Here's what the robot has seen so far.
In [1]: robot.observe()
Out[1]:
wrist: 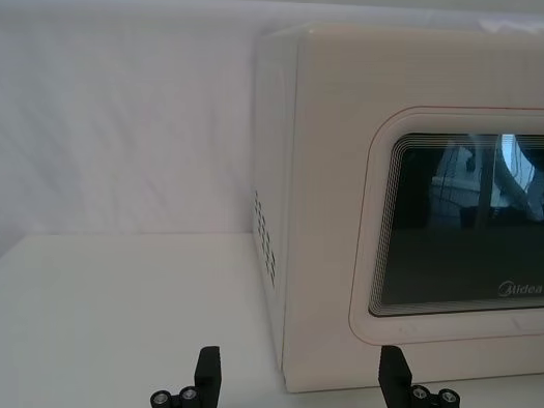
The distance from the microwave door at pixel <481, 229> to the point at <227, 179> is 13.9 inches.
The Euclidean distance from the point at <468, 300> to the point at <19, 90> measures 20.8 inches.
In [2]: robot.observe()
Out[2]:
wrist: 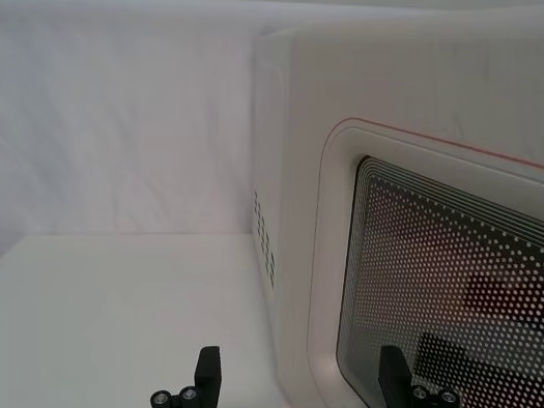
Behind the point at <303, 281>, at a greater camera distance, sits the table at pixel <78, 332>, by 4.4 inches.
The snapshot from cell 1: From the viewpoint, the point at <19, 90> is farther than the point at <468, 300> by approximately 8.1 inches.
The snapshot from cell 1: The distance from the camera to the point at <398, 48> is 8.3 inches.
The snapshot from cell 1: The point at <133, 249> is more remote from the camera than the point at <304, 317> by 9.8 inches.
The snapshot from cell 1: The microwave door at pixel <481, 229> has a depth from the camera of 10.5 inches.
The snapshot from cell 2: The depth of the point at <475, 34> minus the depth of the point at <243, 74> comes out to -14.9 inches.
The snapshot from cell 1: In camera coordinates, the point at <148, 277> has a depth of 18.5 inches.
